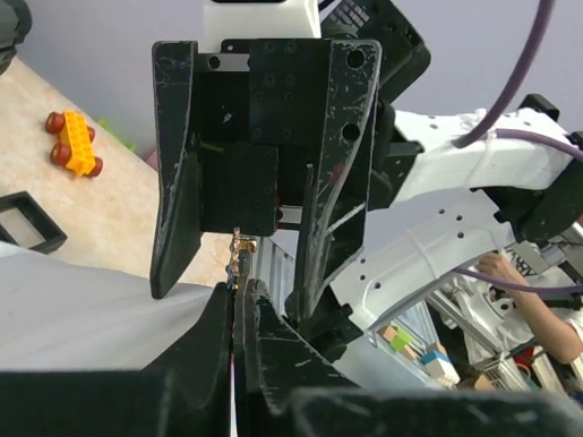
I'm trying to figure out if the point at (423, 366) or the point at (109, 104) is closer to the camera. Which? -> the point at (109, 104)
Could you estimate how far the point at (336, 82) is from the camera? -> 22.0 cm
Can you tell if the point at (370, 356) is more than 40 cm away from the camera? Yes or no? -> yes
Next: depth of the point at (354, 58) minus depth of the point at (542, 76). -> -56.7 cm
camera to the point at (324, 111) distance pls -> 23.8 cm
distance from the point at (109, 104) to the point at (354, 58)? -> 67.9 cm
